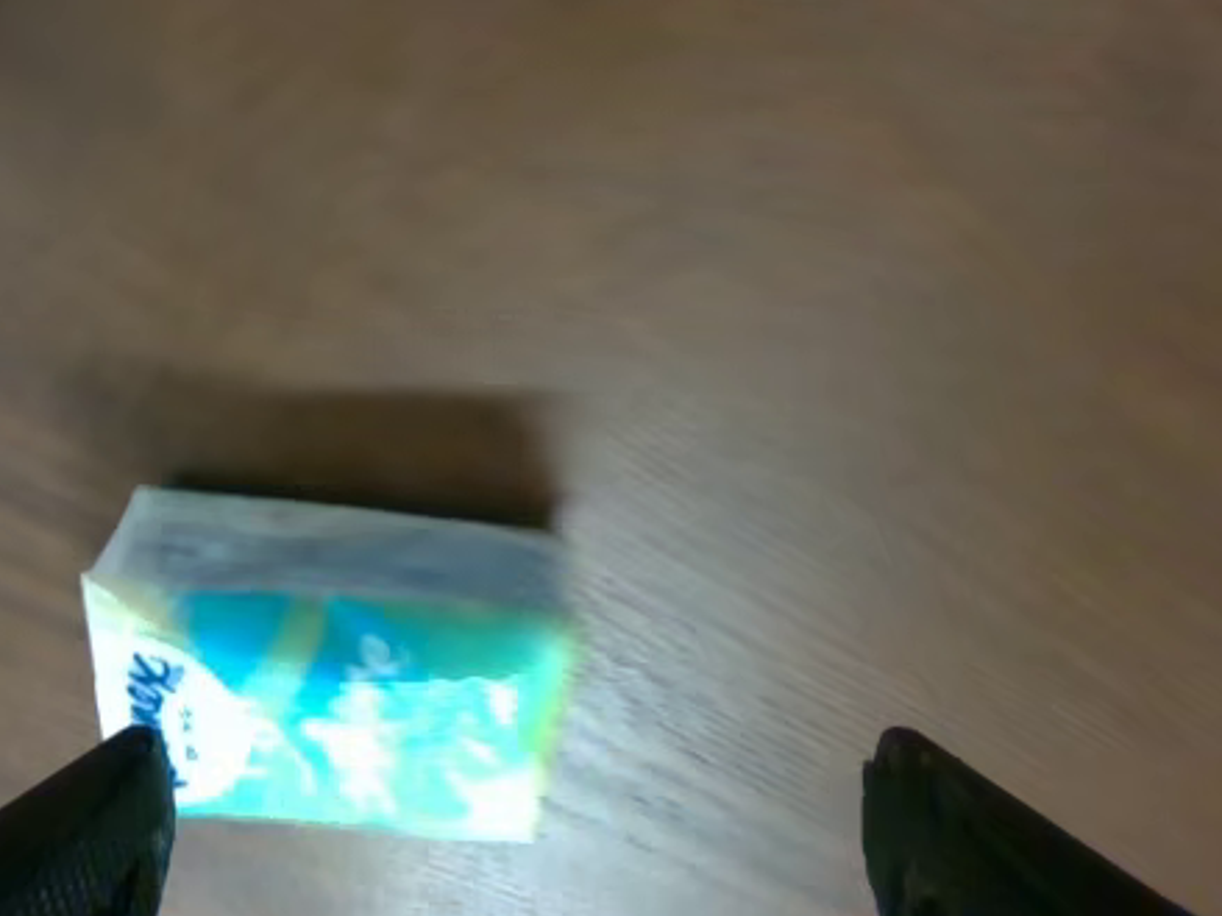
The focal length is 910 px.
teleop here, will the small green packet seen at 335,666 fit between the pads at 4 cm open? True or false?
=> false
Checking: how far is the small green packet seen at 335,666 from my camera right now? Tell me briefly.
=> Along the camera's viewing axis, the small green packet seen at 335,666 is 13.1 cm out.
